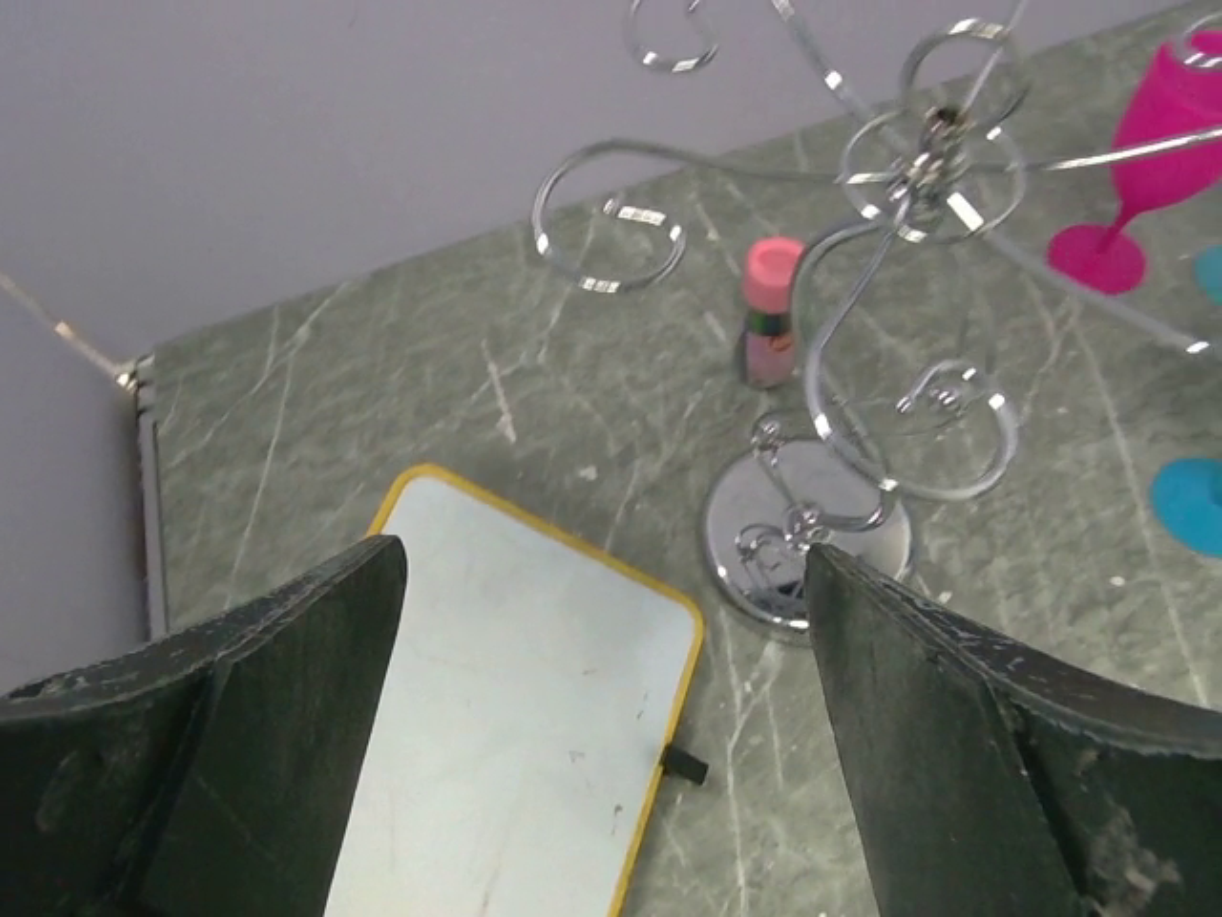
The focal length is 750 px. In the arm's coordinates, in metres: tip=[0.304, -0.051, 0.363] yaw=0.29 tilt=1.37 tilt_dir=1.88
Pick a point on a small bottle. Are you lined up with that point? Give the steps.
Small bottle: at (766, 344)
Where the gripper would land if lowered vertically: (666, 763)
Error right in the picture ≈ 0.079 m
Error up in the picture ≈ 0.272 m
Picture right, in the arm's axes = (cos(yaw), sin(yaw)) = (cos(0.29), sin(0.29)) = (0.958, 0.286)
Picture up, in the arm's axes = (-sin(yaw), cos(yaw)) = (-0.286, 0.958)
Move = error right × picture right + error up × picture up = 0.079 × (0.958, 0.286) + 0.272 × (-0.286, 0.958) = (-0.002, 0.283) m
Target = tip + move = (0.304, -0.051) + (-0.002, 0.283) = (0.302, 0.232) m
Length of the move = √((-0.002)² + 0.283²) = 0.283 m
Lined up (within 0.02 m)? 0.283 ≥ 0.02, so no
